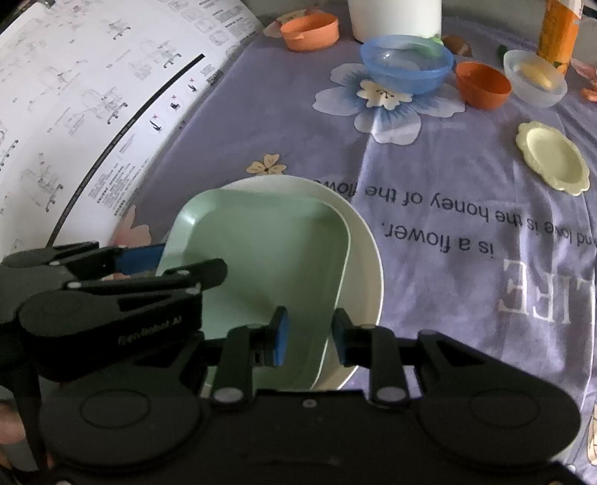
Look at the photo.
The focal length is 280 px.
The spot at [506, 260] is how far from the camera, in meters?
About 0.166 m.
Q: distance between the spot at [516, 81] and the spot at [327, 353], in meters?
0.346 m or so.
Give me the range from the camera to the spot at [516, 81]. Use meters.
About 0.208 m from the camera.
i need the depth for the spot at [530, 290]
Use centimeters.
Approximately 15.2 cm.
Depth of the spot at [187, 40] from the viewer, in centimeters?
36.2 cm from the camera.
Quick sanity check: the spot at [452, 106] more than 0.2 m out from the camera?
yes
